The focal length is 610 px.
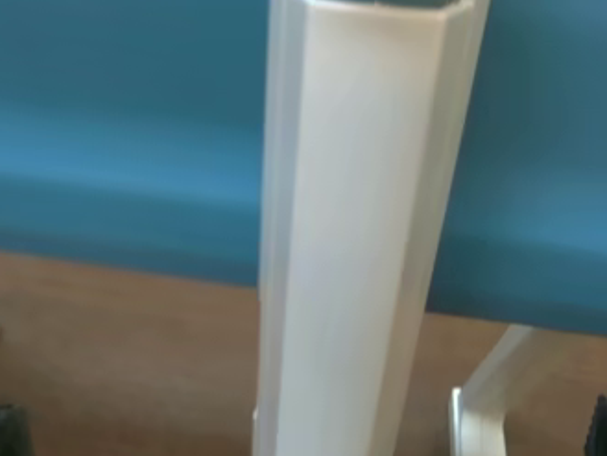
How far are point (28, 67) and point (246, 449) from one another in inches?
10.03

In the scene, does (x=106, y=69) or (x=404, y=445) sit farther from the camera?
(x=404, y=445)

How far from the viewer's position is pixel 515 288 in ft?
0.379

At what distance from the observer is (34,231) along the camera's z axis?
0.123 meters

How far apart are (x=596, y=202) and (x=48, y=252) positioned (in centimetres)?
10.7

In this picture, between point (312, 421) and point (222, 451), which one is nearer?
point (312, 421)

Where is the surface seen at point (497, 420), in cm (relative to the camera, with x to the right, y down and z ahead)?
(10.2, 10.1, 31.8)

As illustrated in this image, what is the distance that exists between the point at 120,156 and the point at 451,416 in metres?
0.267

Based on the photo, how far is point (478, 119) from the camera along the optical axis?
0.340 ft

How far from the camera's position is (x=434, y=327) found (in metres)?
0.380

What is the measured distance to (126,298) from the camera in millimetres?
387

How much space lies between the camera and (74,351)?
0.356 meters

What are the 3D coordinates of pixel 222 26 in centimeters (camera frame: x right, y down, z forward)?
(-1.4, -3.4, 10.2)

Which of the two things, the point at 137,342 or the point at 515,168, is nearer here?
the point at 515,168

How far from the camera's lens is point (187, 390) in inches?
13.42

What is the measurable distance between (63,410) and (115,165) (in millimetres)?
259

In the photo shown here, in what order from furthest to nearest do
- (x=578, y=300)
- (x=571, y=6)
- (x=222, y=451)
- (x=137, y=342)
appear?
(x=137, y=342), (x=222, y=451), (x=578, y=300), (x=571, y=6)

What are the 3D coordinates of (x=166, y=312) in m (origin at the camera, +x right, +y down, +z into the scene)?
(-0.085, 0.053, 0.379)

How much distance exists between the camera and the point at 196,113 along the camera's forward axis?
109mm

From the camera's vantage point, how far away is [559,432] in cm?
32.9

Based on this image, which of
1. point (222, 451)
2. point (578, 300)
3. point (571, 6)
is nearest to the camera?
point (571, 6)

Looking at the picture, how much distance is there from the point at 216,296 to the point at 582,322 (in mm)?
295

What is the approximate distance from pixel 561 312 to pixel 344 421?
48 mm
